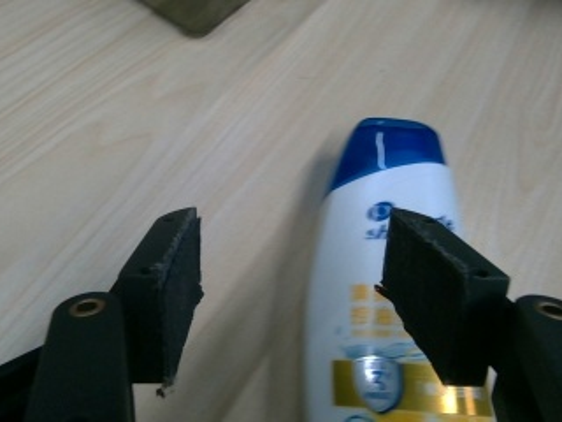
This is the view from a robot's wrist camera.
point-to-point distance the surface at (41, 118)–the bottle located at (352, 259) (centimetres): 15
